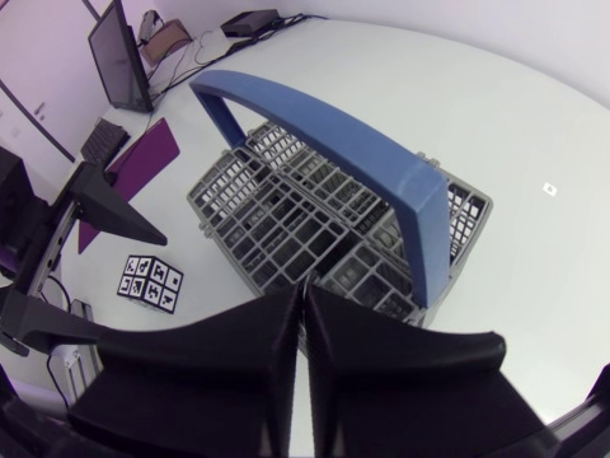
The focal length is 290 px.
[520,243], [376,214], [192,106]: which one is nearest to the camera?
[376,214]

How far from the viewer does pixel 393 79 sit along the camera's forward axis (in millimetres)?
432

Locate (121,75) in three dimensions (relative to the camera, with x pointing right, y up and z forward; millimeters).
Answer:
(-603, 491, 705)

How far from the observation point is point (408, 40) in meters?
0.49

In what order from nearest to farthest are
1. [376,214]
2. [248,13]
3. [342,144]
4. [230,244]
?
[342,144] → [376,214] → [230,244] → [248,13]

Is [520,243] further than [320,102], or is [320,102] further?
[520,243]

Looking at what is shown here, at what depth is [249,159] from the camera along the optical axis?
0.25 m

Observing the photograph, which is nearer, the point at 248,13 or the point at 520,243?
the point at 520,243

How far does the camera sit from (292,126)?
0.341 feet

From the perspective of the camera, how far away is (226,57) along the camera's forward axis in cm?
75.8

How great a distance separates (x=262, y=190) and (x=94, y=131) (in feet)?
3.56

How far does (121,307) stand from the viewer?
39.0 centimetres

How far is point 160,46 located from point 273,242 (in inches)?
82.09

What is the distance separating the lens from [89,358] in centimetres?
32.5

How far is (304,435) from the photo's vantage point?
22.6 cm

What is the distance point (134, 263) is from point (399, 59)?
0.56 metres

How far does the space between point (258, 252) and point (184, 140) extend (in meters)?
0.47

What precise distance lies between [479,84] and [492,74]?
48 mm

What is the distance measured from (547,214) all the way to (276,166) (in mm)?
298

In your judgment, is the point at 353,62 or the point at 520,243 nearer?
the point at 520,243

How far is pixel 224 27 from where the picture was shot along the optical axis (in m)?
0.85

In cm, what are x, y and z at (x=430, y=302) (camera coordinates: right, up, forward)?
(6.4, -3.8, 13.6)

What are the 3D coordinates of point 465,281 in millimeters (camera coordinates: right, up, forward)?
(156, -53, 248)
